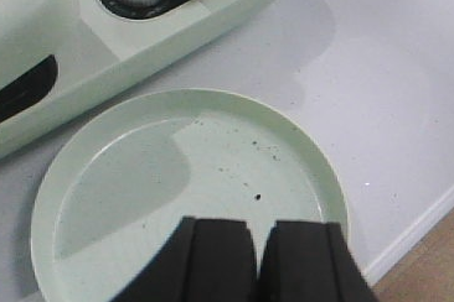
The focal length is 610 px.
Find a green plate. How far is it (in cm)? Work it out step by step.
Location: (168, 156)
Opposite edges: (31, 237), (312, 141)
Apparent size = √((312 − 31)² + (237 − 141)²) = 297 px
True size ≈ 18.0 cm
Distance = focal length × true size / apparent size = 610 × 18.0 / 297 = 37.0 cm
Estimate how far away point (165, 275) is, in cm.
9.1
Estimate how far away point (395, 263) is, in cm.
38.7
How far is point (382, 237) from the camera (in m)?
0.391
